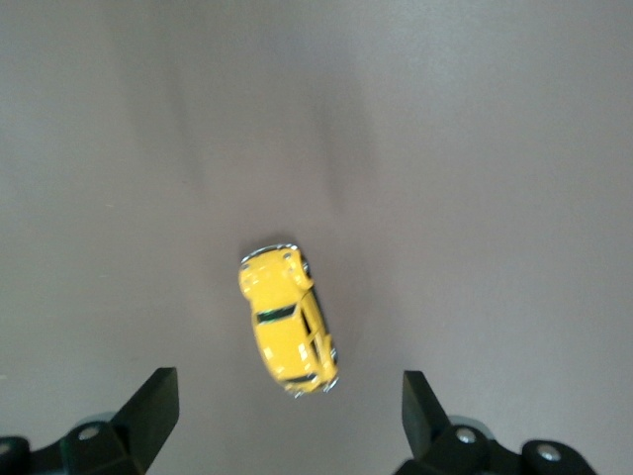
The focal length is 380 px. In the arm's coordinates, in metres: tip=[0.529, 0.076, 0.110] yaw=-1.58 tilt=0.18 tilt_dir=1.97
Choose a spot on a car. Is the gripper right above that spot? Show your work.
Car: pixel (287, 320)
Spot straight below the gripper: (328, 292)
Offset right in the picture ≈ -0.023 m
Offset up in the picture ≈ -0.009 m
Picture right, in the arm's axes = (cos(yaw), sin(yaw)) = (cos(-1.58), sin(-1.58)) = (-0.009, -1.000)
Picture up, in the arm's axes = (-sin(yaw), cos(yaw)) = (1.000, -0.009)
Move = offset right × picture right + offset up × picture up = -0.023 × (-0.009, -1.000) + (-0.009) × (1.000, -0.009) = (-0.009, 0.023) m
New position = tip + move = (0.529, 0.076) + (-0.009, 0.023) = (0.520, 0.099) m
Distance to move = √((-0.009)² + 0.023²) = 0.025 m
Lined up (within 0.02 m)? 0.025 ≥ 0.02, so no
